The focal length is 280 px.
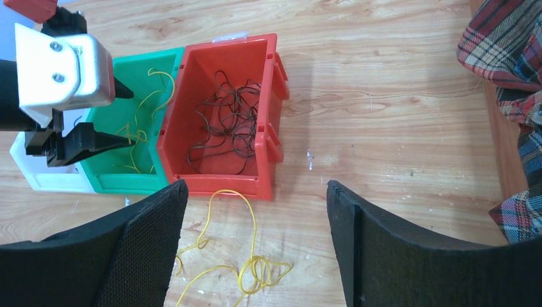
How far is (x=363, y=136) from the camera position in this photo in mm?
310

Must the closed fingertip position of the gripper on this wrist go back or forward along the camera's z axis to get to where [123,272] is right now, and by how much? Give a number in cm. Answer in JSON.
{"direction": "back", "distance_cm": 6.7}

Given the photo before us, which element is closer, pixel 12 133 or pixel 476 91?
pixel 476 91

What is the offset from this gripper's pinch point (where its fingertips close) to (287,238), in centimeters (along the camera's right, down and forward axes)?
(2.6, 7.2, 14.1)

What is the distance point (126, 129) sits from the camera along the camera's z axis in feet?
1.277

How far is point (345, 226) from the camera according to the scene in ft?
0.369

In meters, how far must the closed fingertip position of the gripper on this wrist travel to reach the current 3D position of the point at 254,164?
0.182

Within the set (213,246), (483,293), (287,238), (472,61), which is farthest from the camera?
(213,246)

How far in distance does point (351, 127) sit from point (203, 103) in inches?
7.52

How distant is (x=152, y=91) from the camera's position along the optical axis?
415 mm

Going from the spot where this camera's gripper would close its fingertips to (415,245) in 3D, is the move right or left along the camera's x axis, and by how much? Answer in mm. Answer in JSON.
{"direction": "right", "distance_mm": 40}

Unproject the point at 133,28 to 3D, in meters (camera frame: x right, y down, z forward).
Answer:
(-0.270, -0.246, 0.544)

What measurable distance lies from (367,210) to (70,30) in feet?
0.683

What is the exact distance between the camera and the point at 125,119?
15.38 inches

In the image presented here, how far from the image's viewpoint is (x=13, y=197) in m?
0.447

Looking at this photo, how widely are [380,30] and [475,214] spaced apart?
25.0cm

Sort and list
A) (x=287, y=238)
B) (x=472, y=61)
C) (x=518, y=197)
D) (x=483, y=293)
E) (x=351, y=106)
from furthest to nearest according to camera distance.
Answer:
(x=351, y=106) → (x=287, y=238) → (x=472, y=61) → (x=518, y=197) → (x=483, y=293)

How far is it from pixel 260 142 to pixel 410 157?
15.9cm

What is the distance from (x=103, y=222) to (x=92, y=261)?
0.074ft

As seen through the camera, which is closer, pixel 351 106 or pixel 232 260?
pixel 232 260

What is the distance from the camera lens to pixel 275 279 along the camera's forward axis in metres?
0.277

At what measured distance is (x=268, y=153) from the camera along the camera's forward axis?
268 millimetres

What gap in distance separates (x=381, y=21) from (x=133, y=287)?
40.6 centimetres

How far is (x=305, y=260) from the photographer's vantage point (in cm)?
27.6

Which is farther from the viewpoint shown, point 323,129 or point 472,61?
point 323,129

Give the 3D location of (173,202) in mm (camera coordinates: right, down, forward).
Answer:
(-43, 23, 126)

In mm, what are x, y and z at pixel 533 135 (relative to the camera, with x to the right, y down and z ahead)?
(182, -11, 187)
